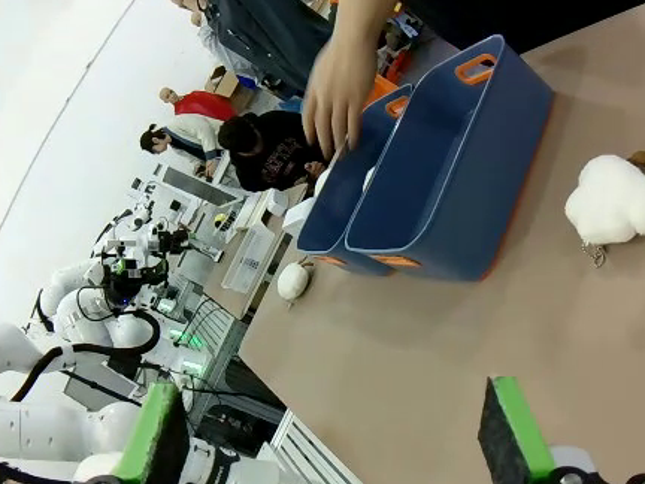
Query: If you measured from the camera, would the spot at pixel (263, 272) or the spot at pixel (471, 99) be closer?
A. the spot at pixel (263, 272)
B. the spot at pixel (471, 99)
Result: B.
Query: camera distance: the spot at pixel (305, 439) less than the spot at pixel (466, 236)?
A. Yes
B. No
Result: B.
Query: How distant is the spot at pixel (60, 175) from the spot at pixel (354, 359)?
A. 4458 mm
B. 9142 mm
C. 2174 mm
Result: A.
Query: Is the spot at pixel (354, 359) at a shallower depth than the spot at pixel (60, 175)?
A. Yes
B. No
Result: A.
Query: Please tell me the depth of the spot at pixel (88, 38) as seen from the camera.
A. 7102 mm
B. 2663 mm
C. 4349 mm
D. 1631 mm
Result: C.
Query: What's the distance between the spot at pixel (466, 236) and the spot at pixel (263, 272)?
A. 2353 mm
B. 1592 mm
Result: B.
